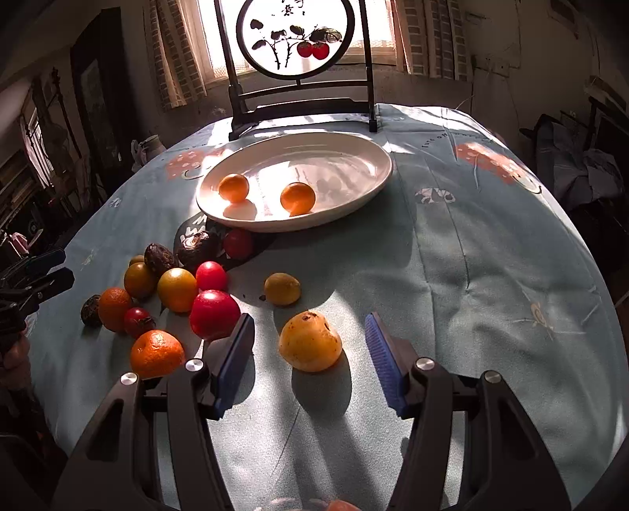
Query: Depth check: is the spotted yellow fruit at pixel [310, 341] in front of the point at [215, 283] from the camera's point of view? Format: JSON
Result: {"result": true}
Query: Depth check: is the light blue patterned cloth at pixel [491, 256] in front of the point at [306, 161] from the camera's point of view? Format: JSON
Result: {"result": true}
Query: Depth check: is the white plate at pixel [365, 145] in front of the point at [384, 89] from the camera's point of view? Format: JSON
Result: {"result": true}
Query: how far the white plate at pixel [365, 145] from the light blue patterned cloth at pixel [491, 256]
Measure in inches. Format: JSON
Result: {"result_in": 9.6}
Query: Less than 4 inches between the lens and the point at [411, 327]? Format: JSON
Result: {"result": false}
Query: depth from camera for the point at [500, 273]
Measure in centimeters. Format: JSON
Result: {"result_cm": 15.8}
